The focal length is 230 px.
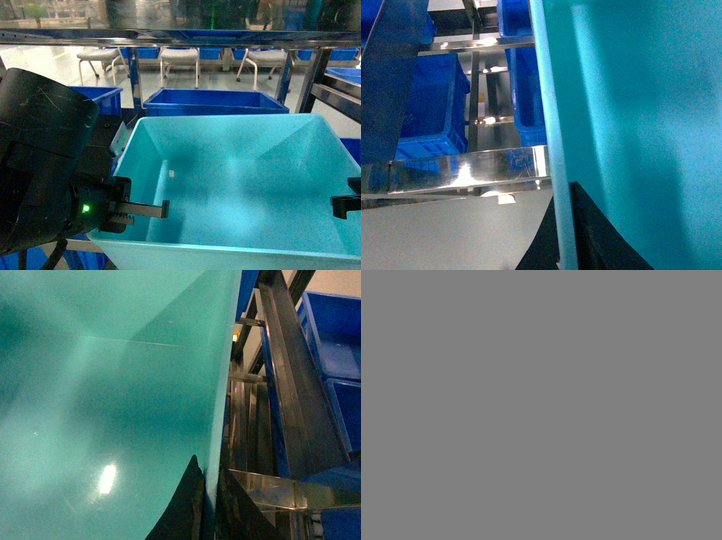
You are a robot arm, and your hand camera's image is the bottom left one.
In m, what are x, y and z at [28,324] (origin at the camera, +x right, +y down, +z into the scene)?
(-0.158, -0.086, 0.229)

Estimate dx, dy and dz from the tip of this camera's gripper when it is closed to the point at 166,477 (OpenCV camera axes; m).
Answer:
(-0.023, 0.029, 0.071)

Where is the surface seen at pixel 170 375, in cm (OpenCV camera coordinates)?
(-1.3, -3.0, 20.9)

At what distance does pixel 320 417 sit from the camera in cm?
32.6

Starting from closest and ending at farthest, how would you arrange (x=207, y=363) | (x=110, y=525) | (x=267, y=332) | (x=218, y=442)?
(x=218, y=442) < (x=110, y=525) < (x=207, y=363) < (x=267, y=332)

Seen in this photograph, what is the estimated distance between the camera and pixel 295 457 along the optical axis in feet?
1.015

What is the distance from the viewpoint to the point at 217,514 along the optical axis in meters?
0.087

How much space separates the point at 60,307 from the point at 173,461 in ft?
0.562

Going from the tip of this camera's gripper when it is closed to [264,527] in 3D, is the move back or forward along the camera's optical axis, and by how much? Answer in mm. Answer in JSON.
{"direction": "back", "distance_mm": 36}

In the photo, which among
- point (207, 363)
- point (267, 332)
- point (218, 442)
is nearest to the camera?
point (218, 442)

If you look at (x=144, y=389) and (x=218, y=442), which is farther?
(x=144, y=389)

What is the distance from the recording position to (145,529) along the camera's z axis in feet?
0.520

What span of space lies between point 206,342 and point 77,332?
0.130 meters

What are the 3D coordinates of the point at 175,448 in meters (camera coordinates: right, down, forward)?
(-0.007, 0.032, 0.181)

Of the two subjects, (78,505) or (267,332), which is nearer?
(78,505)

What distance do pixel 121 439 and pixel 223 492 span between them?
0.415 feet

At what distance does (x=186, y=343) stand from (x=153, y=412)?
75 mm

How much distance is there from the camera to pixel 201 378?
207 mm

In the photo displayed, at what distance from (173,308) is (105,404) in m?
0.100

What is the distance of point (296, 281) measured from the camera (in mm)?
649

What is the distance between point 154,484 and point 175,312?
13.9 centimetres

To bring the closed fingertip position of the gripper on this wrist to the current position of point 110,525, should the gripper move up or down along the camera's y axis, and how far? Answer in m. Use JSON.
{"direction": "down", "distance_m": 0.061}

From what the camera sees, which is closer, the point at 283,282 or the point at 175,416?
the point at 175,416

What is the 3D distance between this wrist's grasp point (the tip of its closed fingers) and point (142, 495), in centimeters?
8.8

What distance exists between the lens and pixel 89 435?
190 mm

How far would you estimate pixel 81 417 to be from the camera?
19.7 centimetres

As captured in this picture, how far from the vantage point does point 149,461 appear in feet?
0.585
